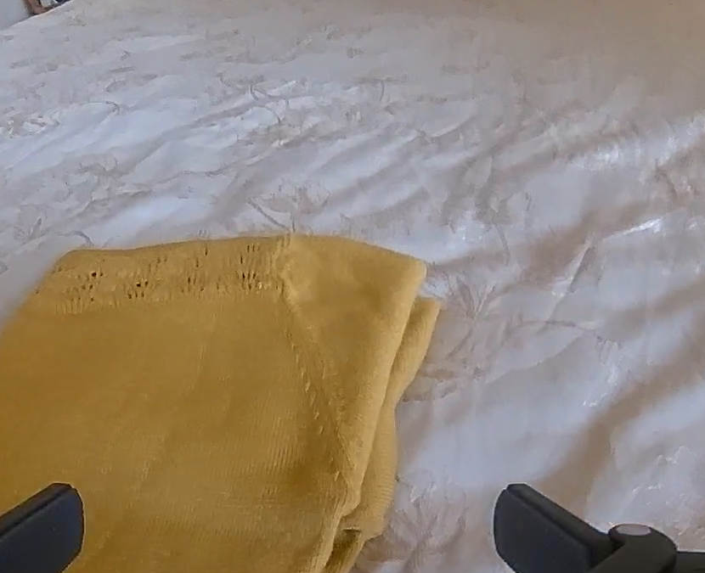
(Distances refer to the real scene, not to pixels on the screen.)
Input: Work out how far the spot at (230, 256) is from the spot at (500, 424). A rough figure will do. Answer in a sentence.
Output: The 3D distance between the spot at (230, 256) and the spot at (500, 424) comes to 16 cm.
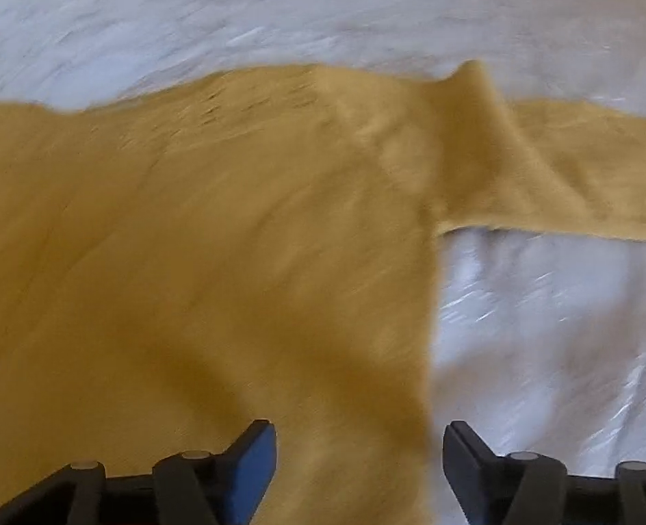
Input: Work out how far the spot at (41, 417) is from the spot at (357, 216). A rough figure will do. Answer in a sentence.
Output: The 3D distance between the spot at (41, 417) and the spot at (357, 216) comes to 15 cm.
